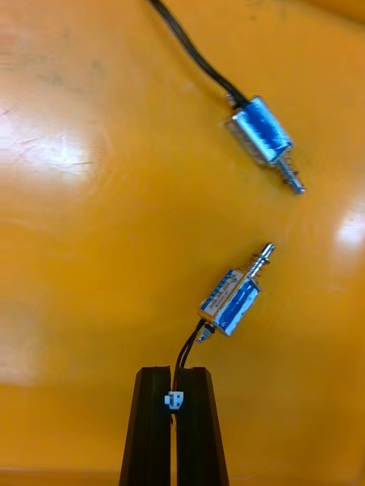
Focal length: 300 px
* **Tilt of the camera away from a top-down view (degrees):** 16°
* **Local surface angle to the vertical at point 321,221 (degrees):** 90°
